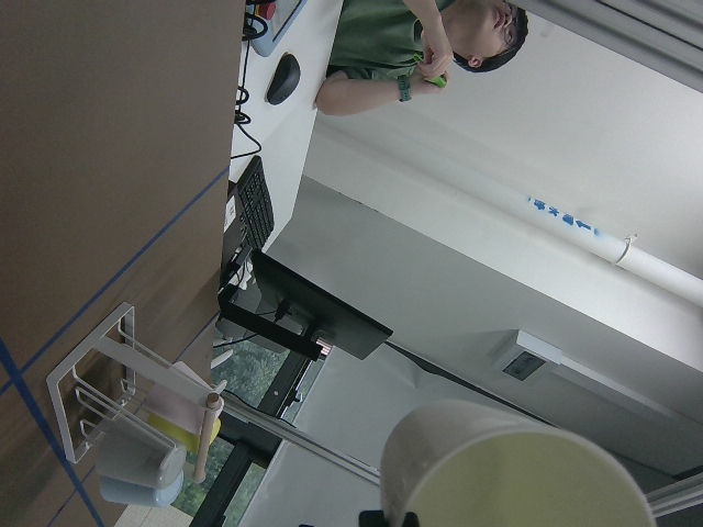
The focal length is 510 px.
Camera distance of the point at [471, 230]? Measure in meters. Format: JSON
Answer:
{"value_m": 2.48}
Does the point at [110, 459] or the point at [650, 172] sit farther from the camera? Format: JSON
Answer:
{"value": "point at [650, 172]"}
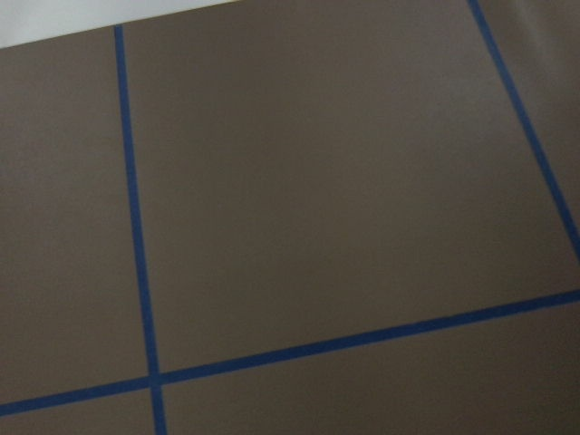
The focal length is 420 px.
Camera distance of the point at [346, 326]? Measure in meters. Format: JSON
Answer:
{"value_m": 0.38}
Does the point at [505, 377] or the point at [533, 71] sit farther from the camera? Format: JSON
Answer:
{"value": "point at [533, 71]"}
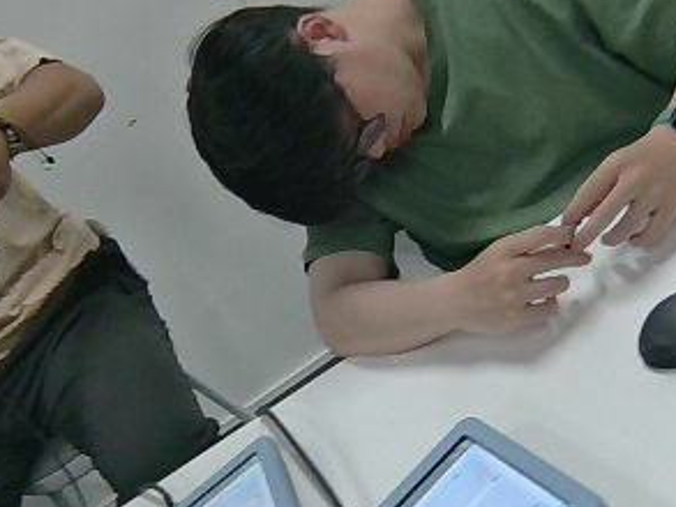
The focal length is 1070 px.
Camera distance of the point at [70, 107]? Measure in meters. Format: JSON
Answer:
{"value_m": 1.54}
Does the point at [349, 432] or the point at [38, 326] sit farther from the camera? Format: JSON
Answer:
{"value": "point at [38, 326]"}
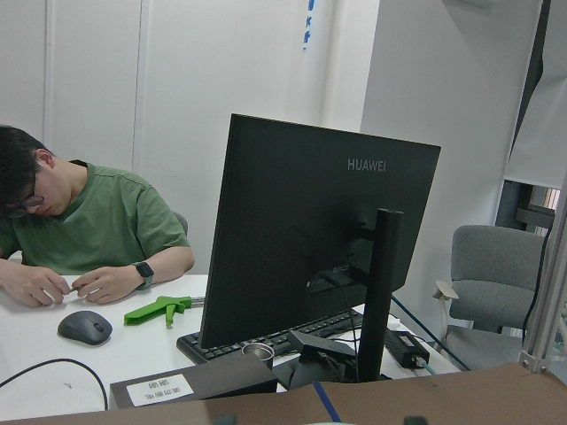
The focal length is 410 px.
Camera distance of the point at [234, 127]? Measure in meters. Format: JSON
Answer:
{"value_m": 0.49}
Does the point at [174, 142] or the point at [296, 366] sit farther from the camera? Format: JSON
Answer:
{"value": "point at [174, 142]"}
